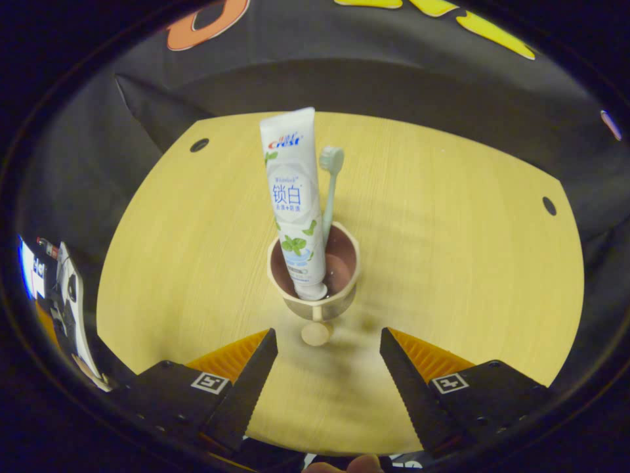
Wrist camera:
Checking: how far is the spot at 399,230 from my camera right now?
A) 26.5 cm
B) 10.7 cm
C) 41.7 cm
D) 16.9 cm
A

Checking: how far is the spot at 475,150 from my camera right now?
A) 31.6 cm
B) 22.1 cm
A

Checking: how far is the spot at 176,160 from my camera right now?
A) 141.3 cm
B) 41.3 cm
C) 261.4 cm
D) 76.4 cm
B

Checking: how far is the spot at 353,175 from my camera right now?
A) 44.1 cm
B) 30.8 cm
B

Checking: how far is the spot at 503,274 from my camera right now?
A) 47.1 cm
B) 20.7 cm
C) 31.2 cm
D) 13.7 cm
B

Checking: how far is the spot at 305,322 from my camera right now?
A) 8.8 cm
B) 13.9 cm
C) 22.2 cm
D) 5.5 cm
C

